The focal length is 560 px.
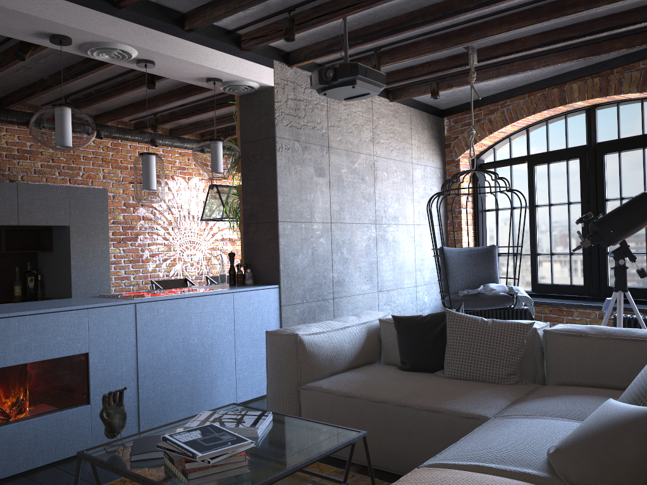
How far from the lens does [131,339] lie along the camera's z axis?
11.2 feet

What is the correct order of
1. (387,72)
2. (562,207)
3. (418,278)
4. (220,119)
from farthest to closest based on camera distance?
(562,207) → (220,119) → (418,278) → (387,72)

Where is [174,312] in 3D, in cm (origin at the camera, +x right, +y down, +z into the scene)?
(-97, 46, 366)

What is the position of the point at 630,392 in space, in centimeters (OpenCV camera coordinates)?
(108, 53, 197)

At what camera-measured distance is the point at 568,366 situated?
2.88 metres

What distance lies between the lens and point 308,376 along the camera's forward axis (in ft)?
10.4

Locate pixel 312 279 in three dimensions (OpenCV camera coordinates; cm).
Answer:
(-10, 31, 473)

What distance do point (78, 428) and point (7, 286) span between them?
3199mm

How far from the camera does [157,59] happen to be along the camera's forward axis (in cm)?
375

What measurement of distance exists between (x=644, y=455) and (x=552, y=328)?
1.56m

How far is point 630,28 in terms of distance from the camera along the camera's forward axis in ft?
14.1

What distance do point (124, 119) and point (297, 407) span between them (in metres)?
4.84

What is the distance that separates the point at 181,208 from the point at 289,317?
3.47 m

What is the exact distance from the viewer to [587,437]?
5.51ft

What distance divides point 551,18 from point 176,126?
4.82 m

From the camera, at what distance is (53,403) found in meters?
3.04

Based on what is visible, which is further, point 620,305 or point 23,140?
point 23,140

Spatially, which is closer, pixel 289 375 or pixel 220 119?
pixel 289 375

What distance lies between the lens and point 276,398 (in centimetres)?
321

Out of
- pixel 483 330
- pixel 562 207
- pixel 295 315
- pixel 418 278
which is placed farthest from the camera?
pixel 562 207

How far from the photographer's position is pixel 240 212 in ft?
16.2

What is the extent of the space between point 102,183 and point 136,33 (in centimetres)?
340

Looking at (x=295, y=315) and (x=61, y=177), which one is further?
(x=61, y=177)
